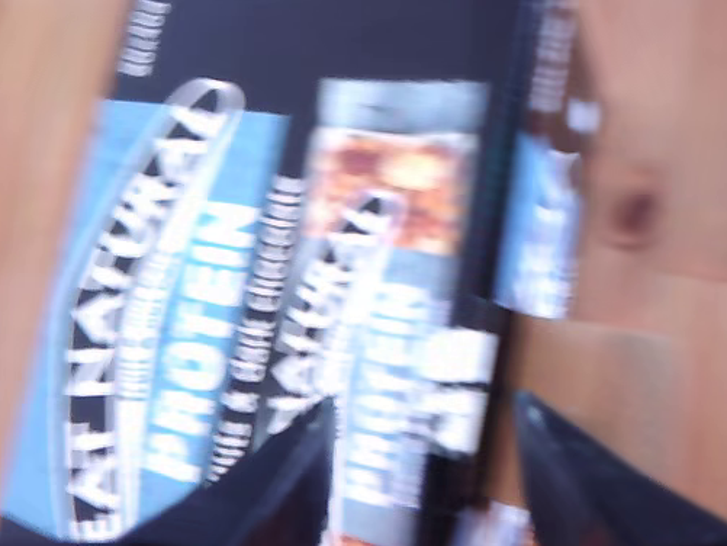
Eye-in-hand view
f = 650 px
Input: Need depth of the box lid at x=366, y=134 from the camera. I need it in millimeters.
Output: About 170 mm from the camera.
Input: Need depth of the spot at pixel x=502, y=137 from the camera. I need it in millimeters.
Output: About 155 mm from the camera.
Input: Need depth of the spot at pixel x=147, y=365 from the camera. I need it in millimeters.
Output: About 187 mm from the camera.
Input: Need depth of the spot at pixel x=691, y=209 from the camera. I need it in millimeters.
Output: About 218 mm from the camera.
